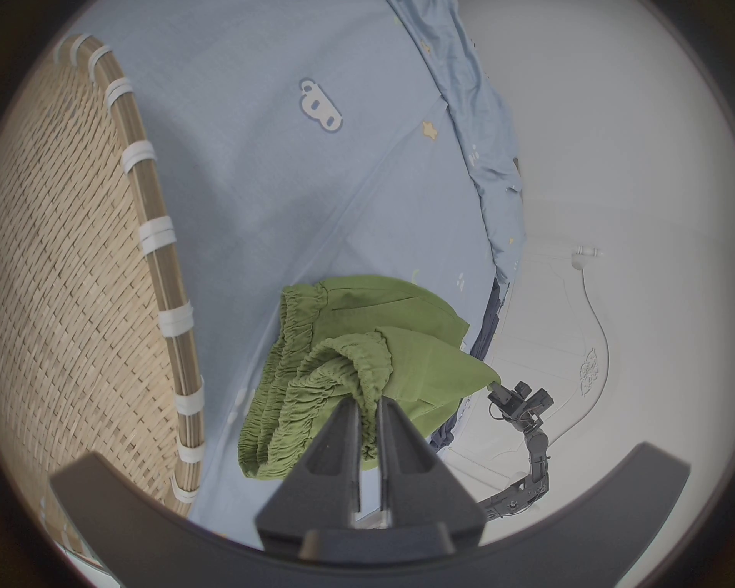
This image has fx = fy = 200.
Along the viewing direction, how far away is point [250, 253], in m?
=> 0.120
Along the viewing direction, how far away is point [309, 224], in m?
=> 0.147
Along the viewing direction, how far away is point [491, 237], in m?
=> 0.546
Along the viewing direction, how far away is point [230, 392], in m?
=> 0.120
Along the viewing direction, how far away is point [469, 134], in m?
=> 0.309
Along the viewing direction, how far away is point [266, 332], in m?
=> 0.136
